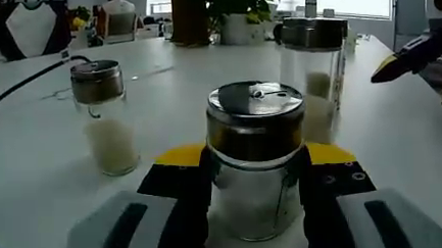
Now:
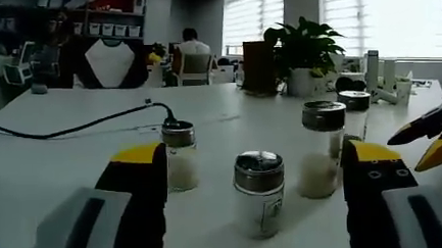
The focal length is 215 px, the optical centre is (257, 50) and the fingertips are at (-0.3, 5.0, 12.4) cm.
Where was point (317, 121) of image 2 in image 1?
[308, 36]
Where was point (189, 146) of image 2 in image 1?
[116, 98]
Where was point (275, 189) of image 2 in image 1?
[291, 152]
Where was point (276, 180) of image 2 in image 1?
[293, 133]
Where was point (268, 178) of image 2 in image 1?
[284, 129]
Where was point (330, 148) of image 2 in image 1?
[329, 77]
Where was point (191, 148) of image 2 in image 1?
[119, 101]
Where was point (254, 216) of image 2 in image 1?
[257, 208]
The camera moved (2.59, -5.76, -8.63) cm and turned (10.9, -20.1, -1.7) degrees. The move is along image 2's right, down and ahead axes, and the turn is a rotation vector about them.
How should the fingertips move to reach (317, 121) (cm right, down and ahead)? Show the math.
In image 1: (308, 36)
Lens distortion: small
Without the rotation = (308, 36) rotated by (-10.9, 20.1, 1.7) degrees = (400, 82)
Disparity in x = 400 - 317 = 83 px
Pixels from centre = 400 - 257 = 143 px
Depth = (focal length * move right - pixels from centre * move ahead) / disparity = (215 * 2.59 - 143 * (-8.63)) / 83 = (556.85 - (-1234.09)) / 83 = 1790.94 / 83 = 21.6 cm
Right of the camera ≈ 6.6 cm
Down from the camera ≈ 7.7 cm
From the fingertips = (right, down, depth) - fingertips = (6.6, 7.7, 21.6) - (-0.3, 5.0, 12.4) = (6.9, 2.7, 9.2) cm
Would the fingertips close on that exact spot? no
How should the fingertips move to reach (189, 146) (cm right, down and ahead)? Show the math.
In image 1: (116, 98)
Lens distortion: too large to triangulate
Estimated depth ≈ 23.4 cm
Right of the camera ≈ -8.2 cm
Down from the camera ≈ 11.7 cm
From the fingertips = (right, down, depth) - fingertips = (-8.2, 11.7, 23.4) - (-0.3, 5.0, 12.4) = (-7.9, 6.7, 11.0) cm
Would the fingertips close on that exact spot? no
